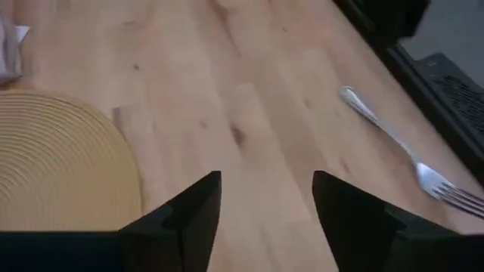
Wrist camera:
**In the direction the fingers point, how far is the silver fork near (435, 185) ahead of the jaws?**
Approximately 125 mm.

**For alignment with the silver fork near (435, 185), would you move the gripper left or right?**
Right, I think.

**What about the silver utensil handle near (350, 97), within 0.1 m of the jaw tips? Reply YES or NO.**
NO

